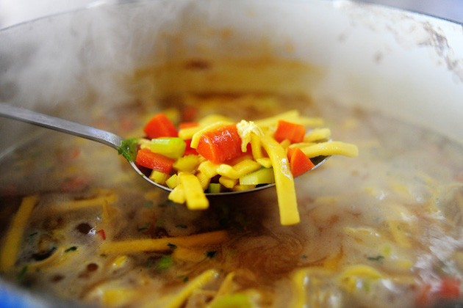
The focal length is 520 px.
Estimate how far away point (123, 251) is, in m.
0.217
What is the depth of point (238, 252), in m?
0.219
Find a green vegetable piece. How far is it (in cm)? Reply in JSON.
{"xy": [168, 147], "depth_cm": 22.1}
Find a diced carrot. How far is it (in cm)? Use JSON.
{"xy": [220, 144], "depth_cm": 21.3}
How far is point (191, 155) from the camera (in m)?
0.224
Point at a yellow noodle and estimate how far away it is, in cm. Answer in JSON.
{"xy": [162, 243], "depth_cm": 22.0}
